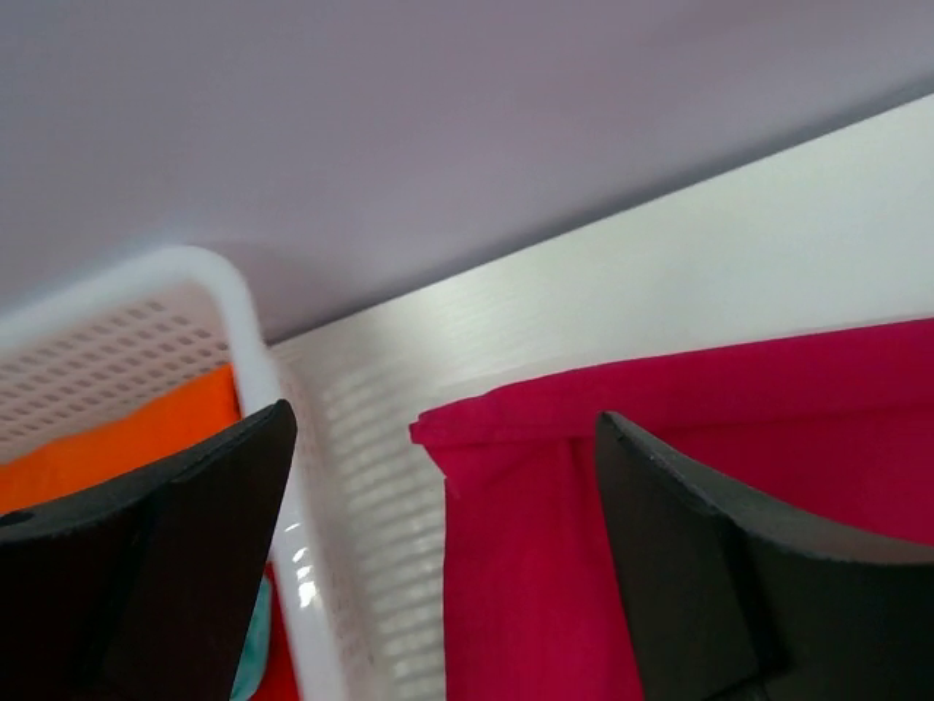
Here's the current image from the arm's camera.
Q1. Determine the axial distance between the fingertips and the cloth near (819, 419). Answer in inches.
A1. 2.3in

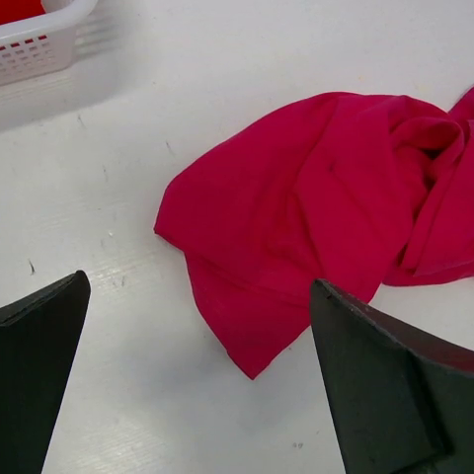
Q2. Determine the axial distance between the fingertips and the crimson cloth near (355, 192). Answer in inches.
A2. 7.0in

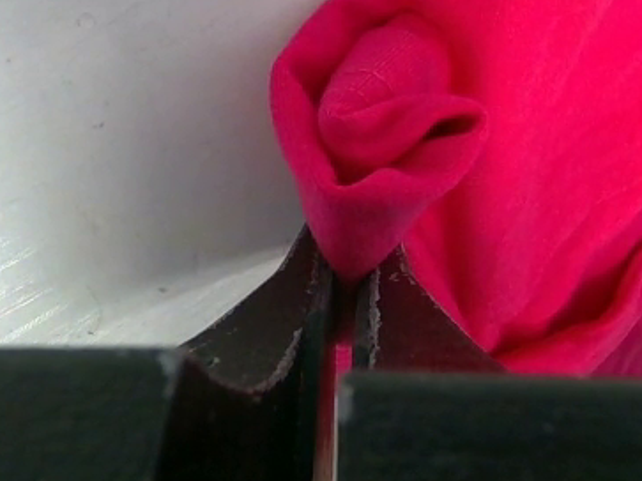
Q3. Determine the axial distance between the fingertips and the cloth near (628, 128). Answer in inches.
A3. 1.5in

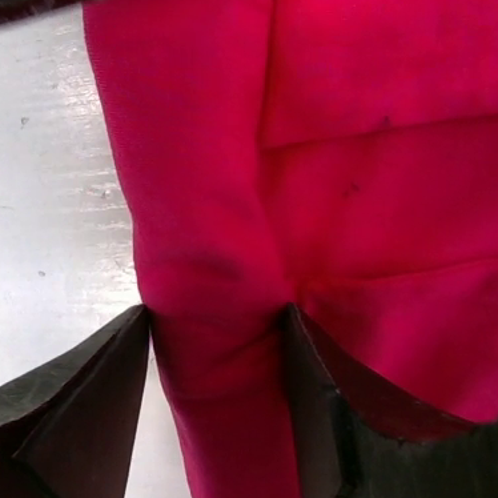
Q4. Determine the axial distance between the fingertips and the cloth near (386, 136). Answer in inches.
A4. 1.0in

